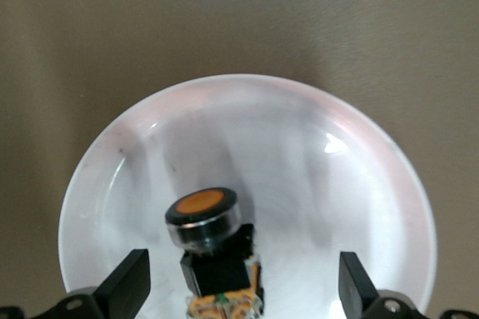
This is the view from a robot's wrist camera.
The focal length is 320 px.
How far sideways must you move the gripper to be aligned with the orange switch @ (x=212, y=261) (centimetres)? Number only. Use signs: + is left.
+1.5
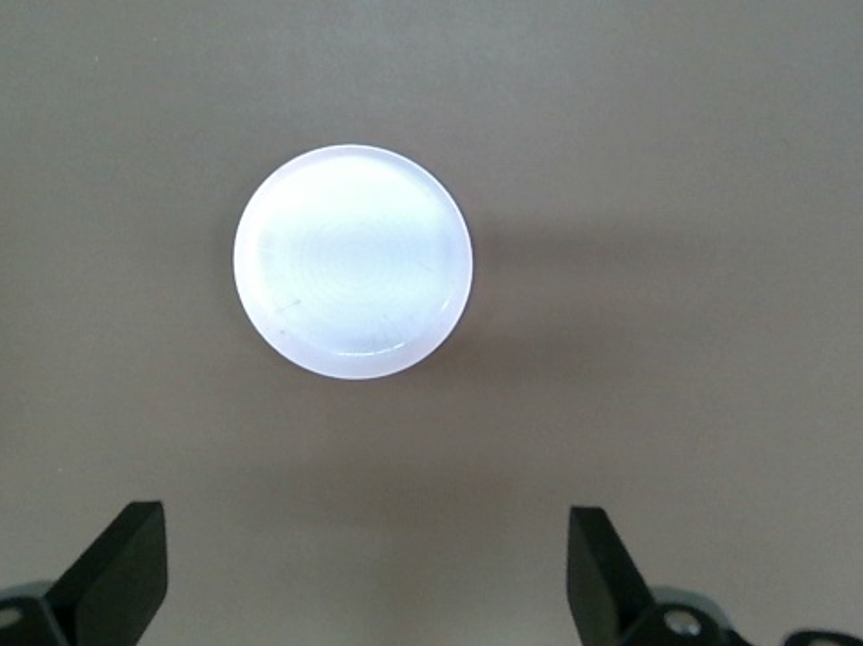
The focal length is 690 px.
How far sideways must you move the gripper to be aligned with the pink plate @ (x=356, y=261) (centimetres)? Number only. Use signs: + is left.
+3.5
